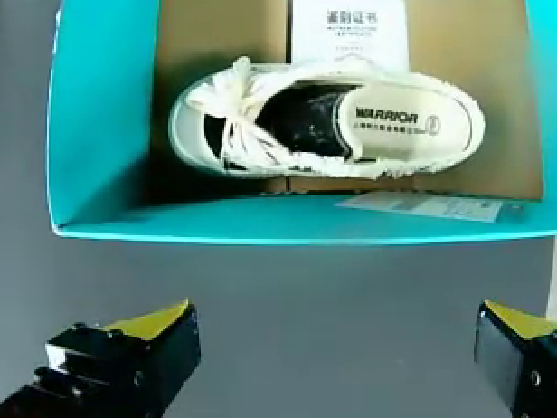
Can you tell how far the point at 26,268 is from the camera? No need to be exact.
0.41 m

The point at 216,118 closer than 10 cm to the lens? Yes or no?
no

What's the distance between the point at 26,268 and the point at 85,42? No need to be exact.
0.32 m

